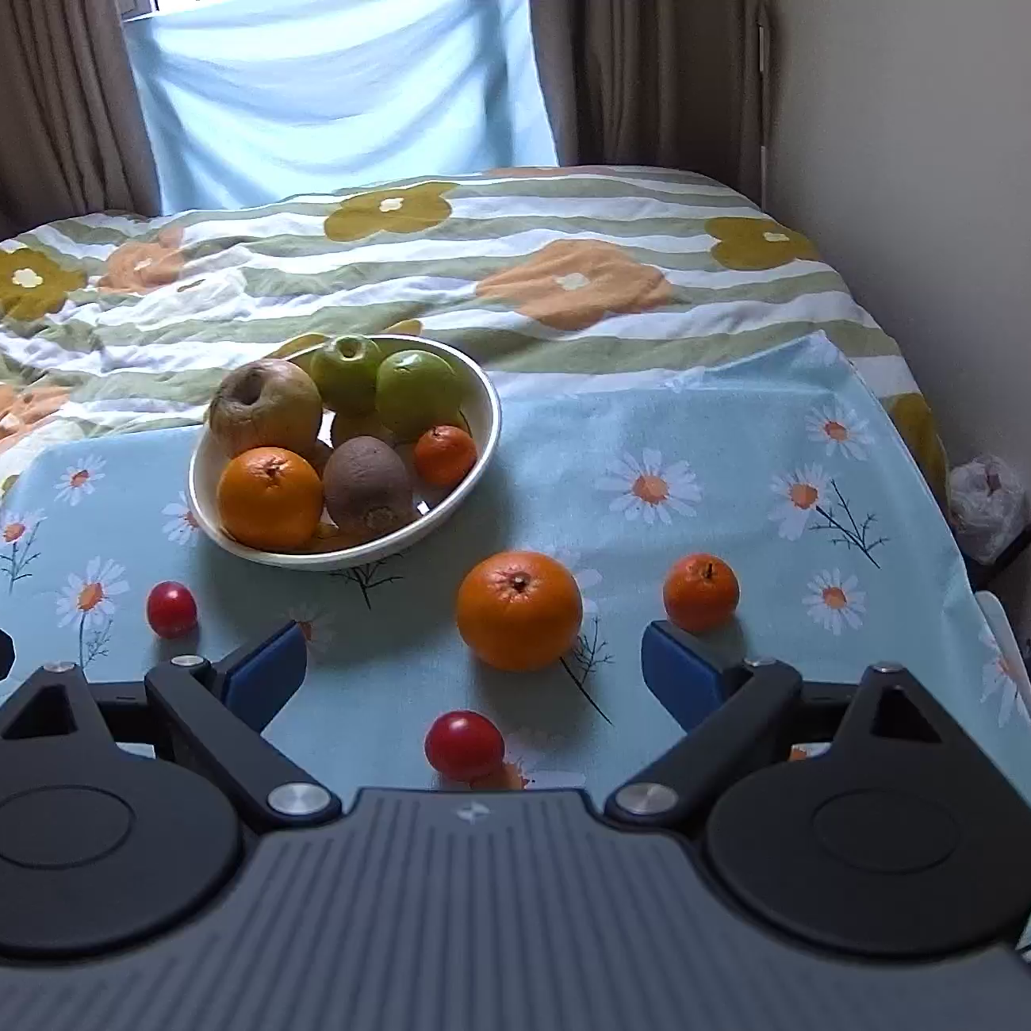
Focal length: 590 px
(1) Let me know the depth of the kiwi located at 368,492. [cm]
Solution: 30.6 cm.
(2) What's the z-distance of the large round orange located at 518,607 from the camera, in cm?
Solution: 24.9 cm.
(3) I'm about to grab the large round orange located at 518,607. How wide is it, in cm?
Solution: 5.6 cm.
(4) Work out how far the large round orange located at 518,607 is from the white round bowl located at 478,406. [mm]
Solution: 155 mm.
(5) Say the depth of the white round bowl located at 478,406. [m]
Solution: 0.365 m.
